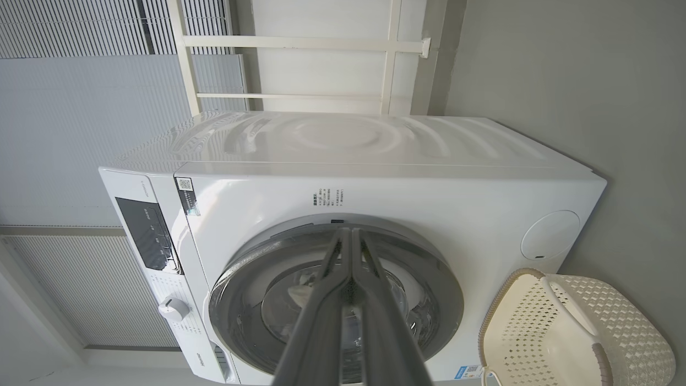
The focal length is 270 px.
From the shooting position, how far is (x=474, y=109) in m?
0.822

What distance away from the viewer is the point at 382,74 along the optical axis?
1.096 m

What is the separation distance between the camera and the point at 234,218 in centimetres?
39.6

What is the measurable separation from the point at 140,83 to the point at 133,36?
17.9 cm

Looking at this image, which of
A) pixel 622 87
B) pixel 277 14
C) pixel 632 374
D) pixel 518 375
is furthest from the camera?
pixel 277 14

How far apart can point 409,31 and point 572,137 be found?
31.19 inches

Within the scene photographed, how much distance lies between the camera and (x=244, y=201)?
15.08 inches

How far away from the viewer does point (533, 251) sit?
1.551 feet

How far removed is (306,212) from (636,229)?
1.610 feet

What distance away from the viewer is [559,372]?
1.613 feet

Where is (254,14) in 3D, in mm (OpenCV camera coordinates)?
(-325, -658, 976)

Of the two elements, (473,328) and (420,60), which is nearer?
(473,328)

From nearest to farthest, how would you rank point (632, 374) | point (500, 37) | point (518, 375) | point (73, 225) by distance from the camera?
point (632, 374) < point (518, 375) < point (500, 37) < point (73, 225)

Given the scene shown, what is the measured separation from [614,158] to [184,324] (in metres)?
0.821

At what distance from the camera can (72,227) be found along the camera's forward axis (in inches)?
54.73

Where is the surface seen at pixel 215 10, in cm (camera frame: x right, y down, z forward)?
(-47.0, -67.6, 97.1)

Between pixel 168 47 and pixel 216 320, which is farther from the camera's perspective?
pixel 168 47

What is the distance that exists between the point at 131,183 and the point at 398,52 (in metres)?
1.014

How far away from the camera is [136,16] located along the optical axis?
0.973m

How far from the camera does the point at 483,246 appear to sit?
0.468 m

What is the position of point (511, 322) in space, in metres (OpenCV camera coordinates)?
(0.352, 0.271, 0.550)

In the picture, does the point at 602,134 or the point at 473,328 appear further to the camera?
the point at 473,328

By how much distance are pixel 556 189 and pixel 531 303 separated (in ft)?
0.845
